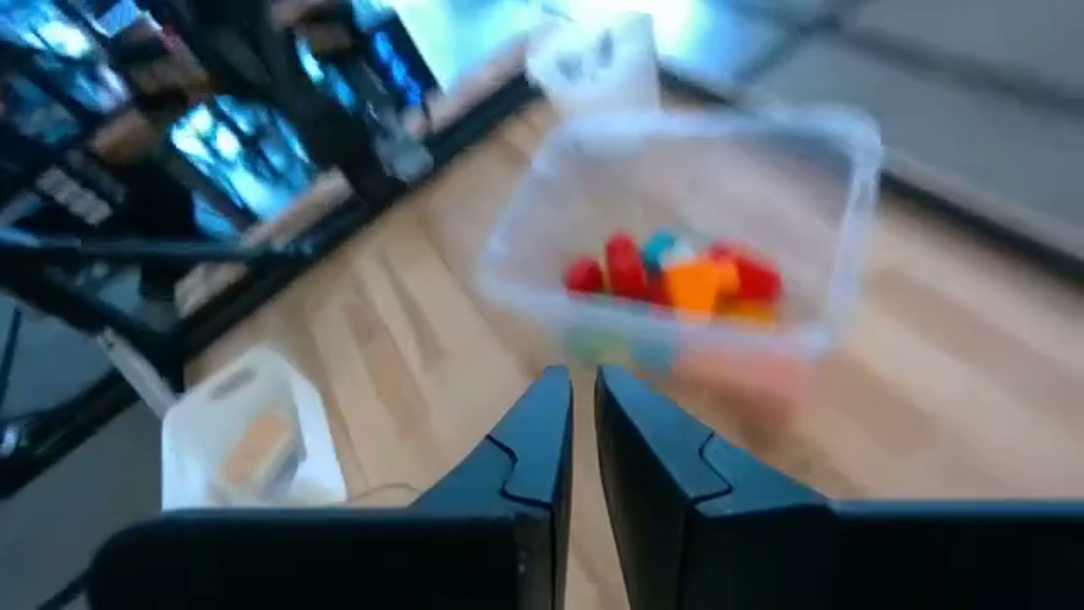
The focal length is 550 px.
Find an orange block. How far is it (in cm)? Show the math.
Pixel: (702, 278)
Edge pixels: (666, 286), (737, 286)
Apparent span = 737 - 666 = 71 px
Actual span ≈ 5.9 cm
Distance from the camera = focal length · actual span / apparent span = 550 · 5.9 / 71 = 45.7 cm
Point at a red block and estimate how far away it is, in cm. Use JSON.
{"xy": [585, 280], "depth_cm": 51.8}
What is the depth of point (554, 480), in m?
0.064
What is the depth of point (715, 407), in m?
0.441
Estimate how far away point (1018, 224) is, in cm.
42.6
